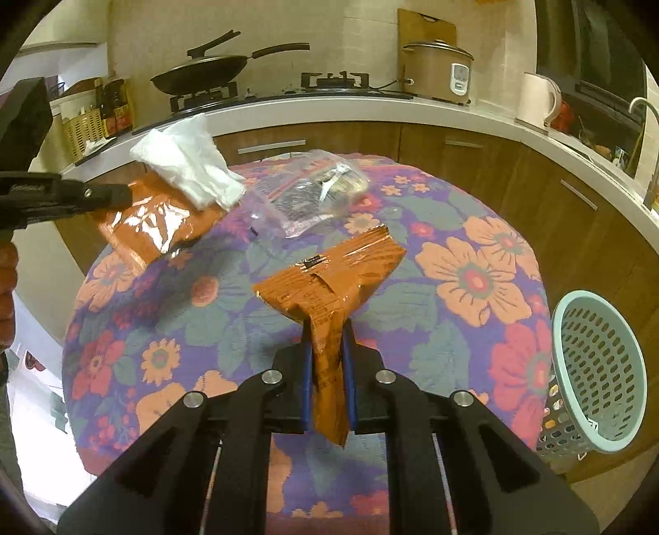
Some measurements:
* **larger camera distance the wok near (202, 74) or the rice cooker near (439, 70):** the rice cooker
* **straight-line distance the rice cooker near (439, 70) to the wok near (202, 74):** 0.767 m
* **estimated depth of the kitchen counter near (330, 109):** 0.453 m
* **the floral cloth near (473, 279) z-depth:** 0.212 m
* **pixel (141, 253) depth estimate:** 0.145 m
